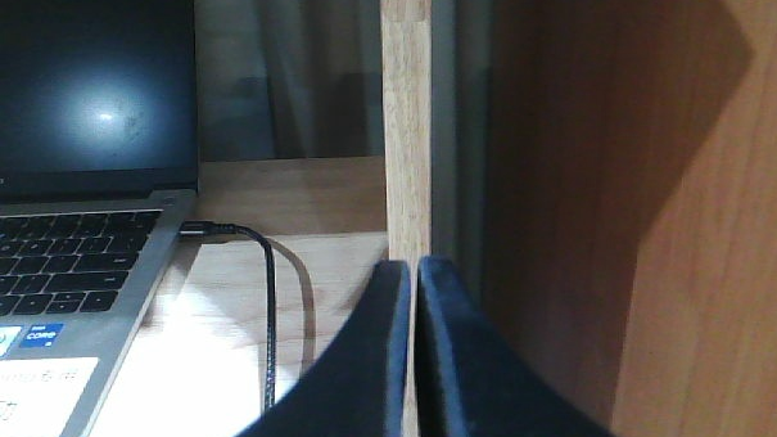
**lateral/vertical alignment correction for the paper at (41,391)
Measure in cm.**
18.2 centimetres to the left, 16.0 centimetres down

**How far ahead of your fingertips is the paper at (41,391), counting only the way the gripper faces? Measure in cm.**
roughly 15.8 centimetres

